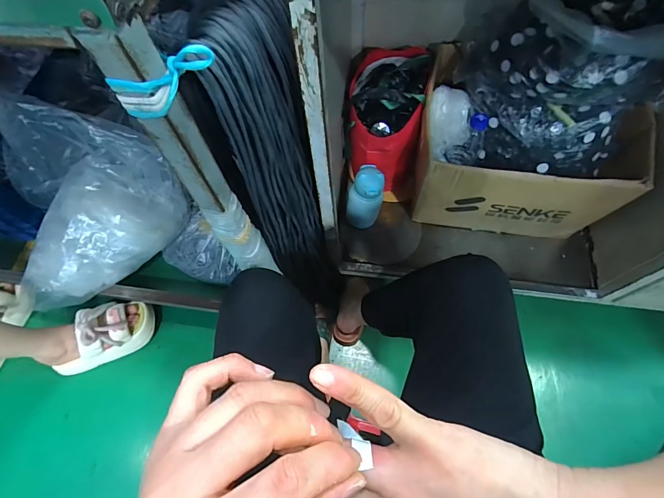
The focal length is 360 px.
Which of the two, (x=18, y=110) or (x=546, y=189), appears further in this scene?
(x=18, y=110)

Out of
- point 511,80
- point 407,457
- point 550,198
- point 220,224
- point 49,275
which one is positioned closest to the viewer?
point 407,457

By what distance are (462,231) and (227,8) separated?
2.514ft

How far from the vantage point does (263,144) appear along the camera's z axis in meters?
0.399

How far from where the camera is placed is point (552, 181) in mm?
665

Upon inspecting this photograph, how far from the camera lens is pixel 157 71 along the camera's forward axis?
258 millimetres

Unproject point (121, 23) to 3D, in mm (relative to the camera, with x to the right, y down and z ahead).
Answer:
(-127, -137, 218)

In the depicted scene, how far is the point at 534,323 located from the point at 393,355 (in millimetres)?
360

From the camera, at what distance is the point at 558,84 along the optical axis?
0.581m

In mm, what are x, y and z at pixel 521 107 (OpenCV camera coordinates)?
(349, -260, 660)

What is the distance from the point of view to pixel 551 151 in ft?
2.154

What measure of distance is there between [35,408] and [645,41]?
4.817 feet

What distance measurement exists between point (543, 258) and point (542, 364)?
0.263 meters

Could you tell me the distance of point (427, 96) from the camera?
0.736 m

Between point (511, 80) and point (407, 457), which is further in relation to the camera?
point (511, 80)

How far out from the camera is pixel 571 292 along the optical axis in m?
0.836

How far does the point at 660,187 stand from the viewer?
25.57 inches

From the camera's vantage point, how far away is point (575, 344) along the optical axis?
856 millimetres

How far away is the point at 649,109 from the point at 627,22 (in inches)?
7.17

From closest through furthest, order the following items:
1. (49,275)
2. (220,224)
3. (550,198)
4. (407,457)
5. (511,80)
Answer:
(407,457) → (220,224) → (511,80) → (550,198) → (49,275)

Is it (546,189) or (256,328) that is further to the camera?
(546,189)

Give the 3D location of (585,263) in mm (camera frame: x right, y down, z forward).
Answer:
(615, 35, 873)

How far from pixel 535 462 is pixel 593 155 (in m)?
0.696
